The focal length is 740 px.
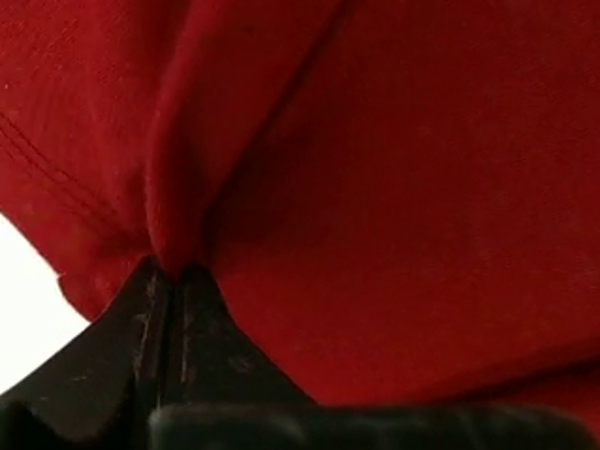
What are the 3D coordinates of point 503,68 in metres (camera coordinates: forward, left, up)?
(0.118, -0.031, 0.025)

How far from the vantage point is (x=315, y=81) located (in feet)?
0.411

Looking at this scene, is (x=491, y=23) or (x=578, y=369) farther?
(x=578, y=369)

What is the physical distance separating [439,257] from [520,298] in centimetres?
1.6

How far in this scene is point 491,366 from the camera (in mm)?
150

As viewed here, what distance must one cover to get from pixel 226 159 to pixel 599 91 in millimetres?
61

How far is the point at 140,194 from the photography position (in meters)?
0.139

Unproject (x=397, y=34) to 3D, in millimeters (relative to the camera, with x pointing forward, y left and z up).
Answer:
(118, -15, 30)

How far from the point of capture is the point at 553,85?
0.387 ft

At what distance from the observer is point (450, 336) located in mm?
150

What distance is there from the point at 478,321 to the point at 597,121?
0.148ft

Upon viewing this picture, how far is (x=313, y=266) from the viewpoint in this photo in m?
0.148

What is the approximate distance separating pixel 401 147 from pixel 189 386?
0.062 metres

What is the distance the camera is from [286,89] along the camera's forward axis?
0.126 metres

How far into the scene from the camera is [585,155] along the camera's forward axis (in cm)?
12.3

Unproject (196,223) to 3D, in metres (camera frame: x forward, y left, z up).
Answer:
(0.138, 0.020, 0.000)

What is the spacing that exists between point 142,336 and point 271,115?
46 mm

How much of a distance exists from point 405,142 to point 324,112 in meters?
0.015

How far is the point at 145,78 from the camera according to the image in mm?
127

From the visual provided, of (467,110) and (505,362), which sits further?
(505,362)
